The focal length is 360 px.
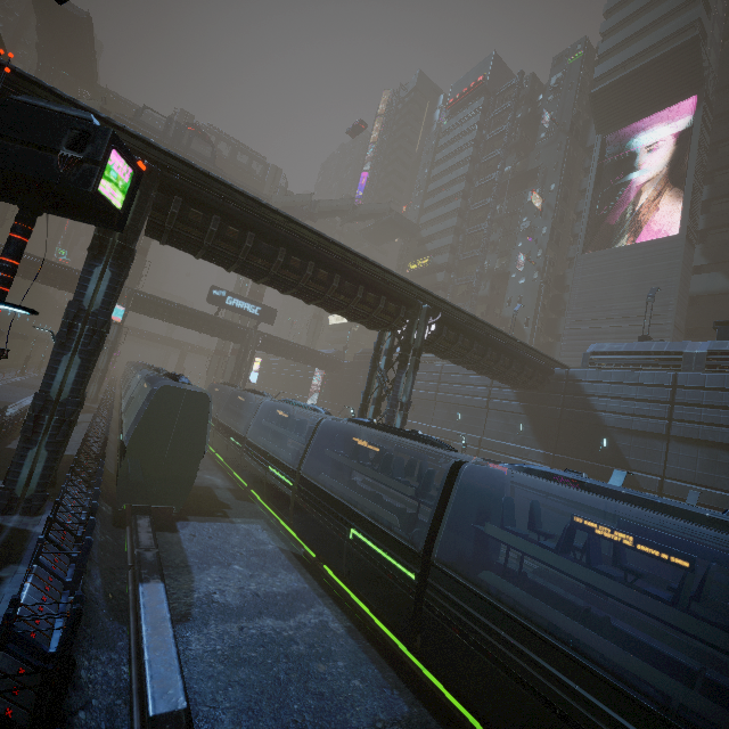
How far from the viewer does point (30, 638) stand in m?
5.95

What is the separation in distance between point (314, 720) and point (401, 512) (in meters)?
6.50

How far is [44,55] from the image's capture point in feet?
155

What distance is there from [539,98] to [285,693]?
6876cm

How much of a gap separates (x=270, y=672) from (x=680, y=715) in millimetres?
8408

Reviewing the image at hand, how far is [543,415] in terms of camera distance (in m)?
26.1

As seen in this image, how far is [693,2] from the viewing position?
34000mm

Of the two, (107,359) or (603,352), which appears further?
(107,359)

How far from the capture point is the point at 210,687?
794cm

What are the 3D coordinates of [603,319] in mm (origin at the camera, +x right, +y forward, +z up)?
(23200, 35438, 4374)

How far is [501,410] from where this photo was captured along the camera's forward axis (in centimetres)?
2900

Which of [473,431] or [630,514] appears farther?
[473,431]

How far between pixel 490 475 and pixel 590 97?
49006mm

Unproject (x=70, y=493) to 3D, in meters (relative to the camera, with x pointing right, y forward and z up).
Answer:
(-9.49, 11.74, -4.16)

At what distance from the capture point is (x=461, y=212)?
185ft

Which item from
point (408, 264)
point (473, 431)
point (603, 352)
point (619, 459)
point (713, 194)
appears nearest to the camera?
point (619, 459)

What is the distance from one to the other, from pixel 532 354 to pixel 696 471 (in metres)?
10.4

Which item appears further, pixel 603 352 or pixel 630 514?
pixel 603 352

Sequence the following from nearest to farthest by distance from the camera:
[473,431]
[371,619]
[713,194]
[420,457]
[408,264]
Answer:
1. [371,619]
2. [420,457]
3. [473,431]
4. [713,194]
5. [408,264]

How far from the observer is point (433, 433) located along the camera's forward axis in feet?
112

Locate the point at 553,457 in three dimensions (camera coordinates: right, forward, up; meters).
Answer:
(12.89, 24.92, -6.35)

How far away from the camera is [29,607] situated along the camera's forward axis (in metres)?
6.55

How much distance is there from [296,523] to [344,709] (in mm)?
7976
